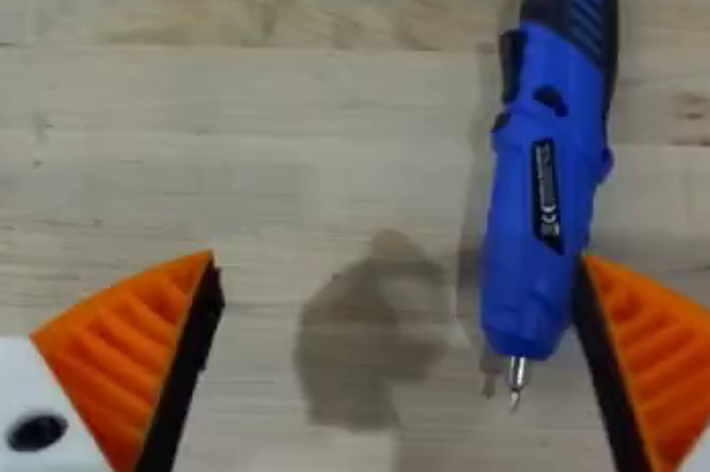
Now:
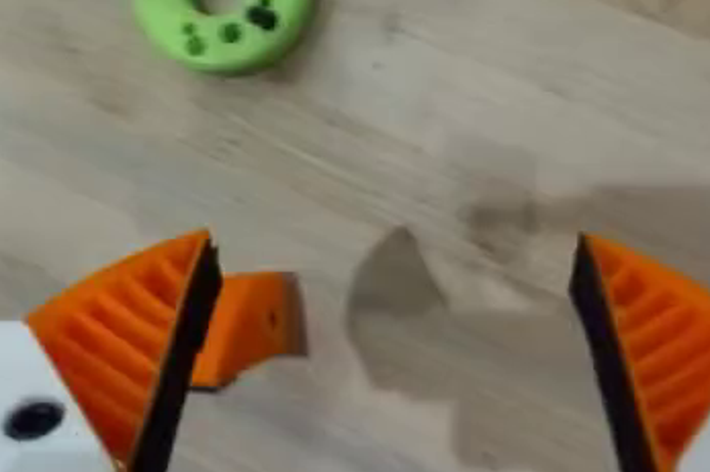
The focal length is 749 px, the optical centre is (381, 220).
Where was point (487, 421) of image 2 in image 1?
[244, 444]
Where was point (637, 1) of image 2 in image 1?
[241, 36]
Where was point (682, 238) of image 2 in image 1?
[348, 213]
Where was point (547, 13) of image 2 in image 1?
[171, 69]
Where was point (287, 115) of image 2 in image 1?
out of view
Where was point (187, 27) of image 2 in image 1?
out of view
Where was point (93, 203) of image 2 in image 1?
out of view
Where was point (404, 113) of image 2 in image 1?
[75, 195]
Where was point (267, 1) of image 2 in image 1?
out of view
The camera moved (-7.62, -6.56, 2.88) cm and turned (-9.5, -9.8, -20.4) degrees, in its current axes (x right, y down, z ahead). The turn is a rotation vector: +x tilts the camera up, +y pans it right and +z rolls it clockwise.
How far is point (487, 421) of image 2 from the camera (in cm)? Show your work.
Same point in image 1: (244, 444)
Lens distortion: small
With the camera's turn undone = (244, 444) rotated by (9.5, 9.8, 20.4) degrees = (329, 277)
Parallax in x = 329 − 487 = -158 px
Pixels from centre = 329 − 381 = -52 px
Depth = (focal length × move right − pixels from centre × move ahead) ÷ parallax = (749 × (-7.62) − (-52) × 2.88) ÷ (-158) = (-5707.38 − (-149.76)) ÷ (-158) = -5557.62 ÷ (-158) = 35.2 cm
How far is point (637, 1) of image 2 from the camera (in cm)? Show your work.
Same point in image 1: (241, 36)
Lens distortion: small
With the camera's turn undone = (241, 36) rotated by (9.5, 9.8, 20.4) degrees = (463, -115)
Parallax in x = 463 − 637 = -174 px
Pixels from centre = 463 − 381 = 82 px
Depth = (focal length × move right − pixels from centre × move ahead) ÷ parallax = (749 × (-7.62) − 82 × 2.88) ÷ (-174) = (-5707.38 − 236.16) ÷ (-174) = -5943.54 ÷ (-174) = 34.2 cm
